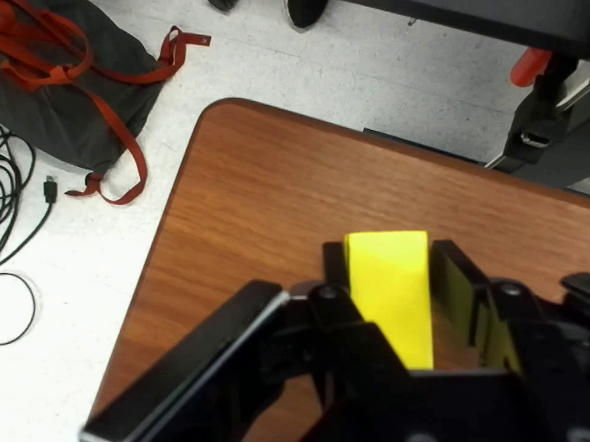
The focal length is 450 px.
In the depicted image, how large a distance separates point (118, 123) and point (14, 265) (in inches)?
15.86

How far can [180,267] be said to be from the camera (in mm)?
193

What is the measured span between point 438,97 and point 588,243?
84.6cm

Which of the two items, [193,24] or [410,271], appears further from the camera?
[193,24]

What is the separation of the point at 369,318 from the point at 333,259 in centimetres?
2.8

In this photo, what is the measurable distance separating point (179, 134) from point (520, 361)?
100.3cm

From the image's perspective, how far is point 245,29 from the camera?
1.025m

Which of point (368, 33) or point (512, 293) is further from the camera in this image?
point (368, 33)

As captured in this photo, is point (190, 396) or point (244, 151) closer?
point (190, 396)

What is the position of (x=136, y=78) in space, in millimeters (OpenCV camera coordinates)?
(-334, -301, 974)

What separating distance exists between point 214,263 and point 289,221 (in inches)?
1.42

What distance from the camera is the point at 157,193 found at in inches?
39.77

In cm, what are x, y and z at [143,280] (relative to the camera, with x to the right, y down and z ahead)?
(-6.4, 2.5, 19.5)

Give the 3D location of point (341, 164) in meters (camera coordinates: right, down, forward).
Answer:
(0.019, -0.023, 0.186)

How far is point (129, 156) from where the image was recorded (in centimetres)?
102.9

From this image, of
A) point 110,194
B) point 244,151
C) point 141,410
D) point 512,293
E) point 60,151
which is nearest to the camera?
point 141,410

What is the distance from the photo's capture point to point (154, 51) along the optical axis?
1.049 metres

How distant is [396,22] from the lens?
0.976 meters

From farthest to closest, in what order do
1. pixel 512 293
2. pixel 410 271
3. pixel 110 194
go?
pixel 110 194, pixel 410 271, pixel 512 293

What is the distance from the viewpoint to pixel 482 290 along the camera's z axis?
13.0 cm

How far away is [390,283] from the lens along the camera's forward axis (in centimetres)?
16.1

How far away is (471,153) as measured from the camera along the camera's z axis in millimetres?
923

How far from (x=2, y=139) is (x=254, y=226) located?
1.136 meters
